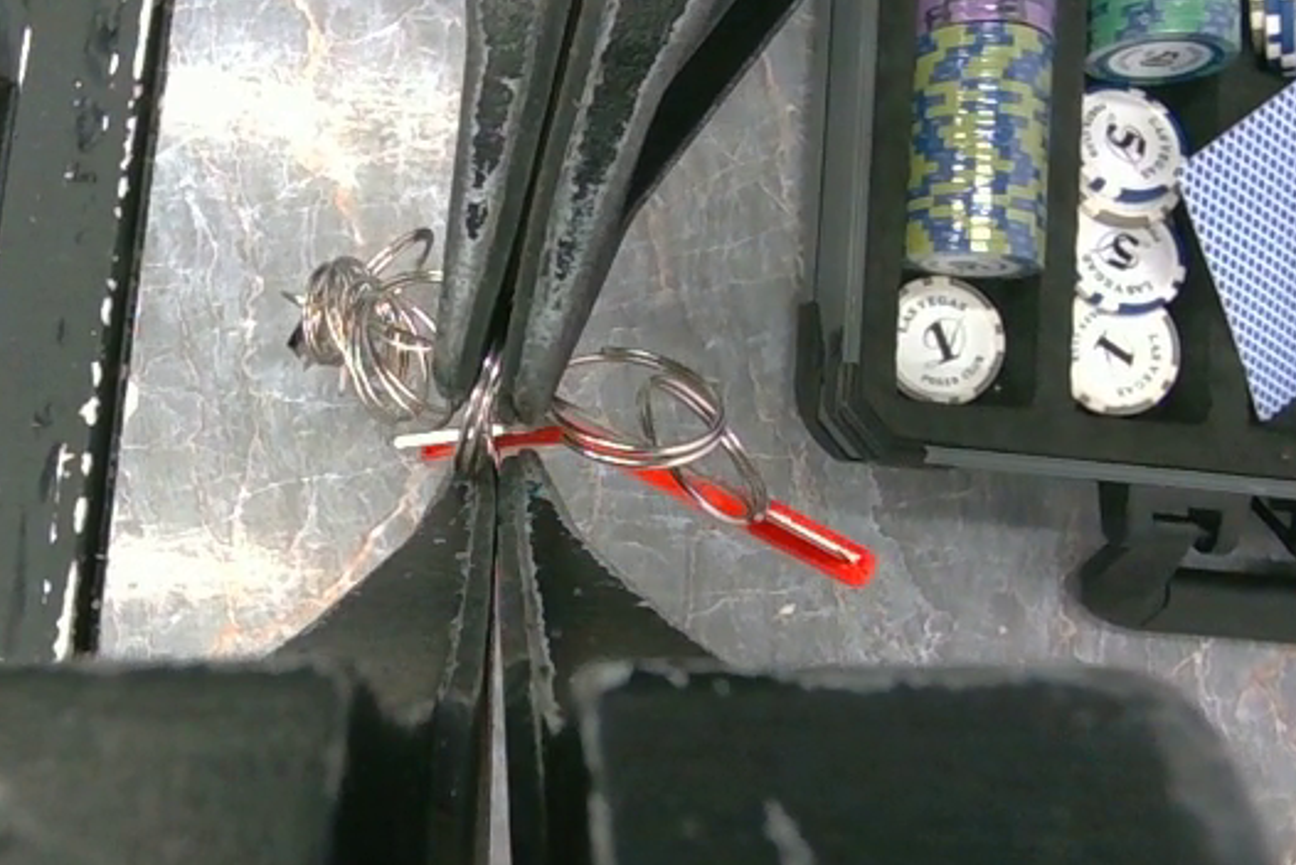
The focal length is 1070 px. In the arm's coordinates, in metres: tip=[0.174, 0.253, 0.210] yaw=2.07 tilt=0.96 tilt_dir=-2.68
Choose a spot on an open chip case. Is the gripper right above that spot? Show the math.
Open chip case: pixel (999, 459)
Where the gripper would land: (466, 447)
Gap right in the image ≈ 0.149 m
Gap up in the image ≈ -0.003 m
Image right, in the arm's axes = (cos(yaw), sin(yaw)) = (cos(2.07), sin(2.07)) = (-0.479, 0.878)
Image up, in the arm's axes = (-sin(yaw), cos(yaw)) = (-0.878, -0.479)
Move = gap right × image right + gap up × image up = 0.149 × (-0.479, 0.878) + (-0.003) × (-0.878, -0.479) = (-0.069, 0.132) m
Goal = tip + move = (0.174, 0.253) + (-0.069, 0.132) = (0.105, 0.385) m
Distance to move = √((-0.069)² + 0.132²) = 0.149 m
Lined up (within 0.02 m)? 0.149 ≥ 0.02, so no
